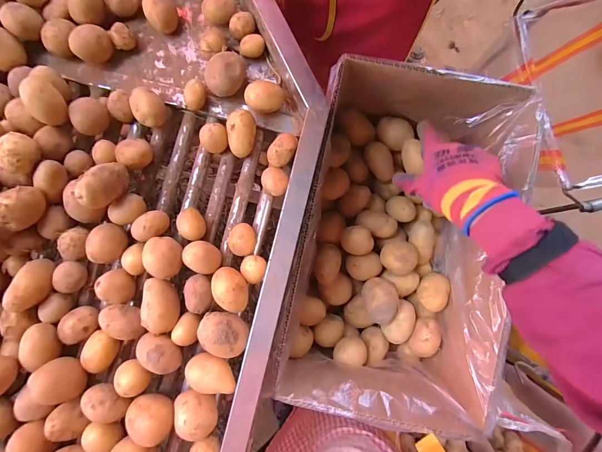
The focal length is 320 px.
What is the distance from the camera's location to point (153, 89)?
1.327 ft

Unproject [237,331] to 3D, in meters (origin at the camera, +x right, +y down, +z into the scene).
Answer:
(-0.071, 0.118, 0.352)

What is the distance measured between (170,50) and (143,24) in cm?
5.6

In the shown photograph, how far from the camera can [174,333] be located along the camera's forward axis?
35.5cm

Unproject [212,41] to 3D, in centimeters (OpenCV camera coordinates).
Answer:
(-10.8, -22.4, 38.3)

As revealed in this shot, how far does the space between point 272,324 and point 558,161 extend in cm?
48.2

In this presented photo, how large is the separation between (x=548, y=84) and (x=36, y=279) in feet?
4.982

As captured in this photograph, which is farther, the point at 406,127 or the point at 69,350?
the point at 406,127

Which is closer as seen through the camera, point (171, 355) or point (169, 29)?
point (171, 355)

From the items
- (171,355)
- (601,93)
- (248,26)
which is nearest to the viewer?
(171,355)

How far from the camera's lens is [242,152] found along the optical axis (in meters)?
0.392

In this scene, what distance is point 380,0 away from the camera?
392mm

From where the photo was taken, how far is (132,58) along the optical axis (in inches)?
16.17

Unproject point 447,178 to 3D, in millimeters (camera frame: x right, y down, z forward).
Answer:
(156, -50, 336)

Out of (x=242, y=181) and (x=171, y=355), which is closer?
(x=171, y=355)

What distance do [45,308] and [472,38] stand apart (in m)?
1.446

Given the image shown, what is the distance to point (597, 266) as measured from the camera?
0.243 metres

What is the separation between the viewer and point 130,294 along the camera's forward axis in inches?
14.82

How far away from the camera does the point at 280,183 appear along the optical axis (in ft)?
1.253

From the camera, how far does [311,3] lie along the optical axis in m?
0.423

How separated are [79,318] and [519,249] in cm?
45.2

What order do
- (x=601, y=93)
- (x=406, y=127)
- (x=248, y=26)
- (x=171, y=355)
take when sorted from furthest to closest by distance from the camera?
(x=601, y=93) > (x=406, y=127) > (x=248, y=26) > (x=171, y=355)

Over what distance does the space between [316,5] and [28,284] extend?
483 millimetres
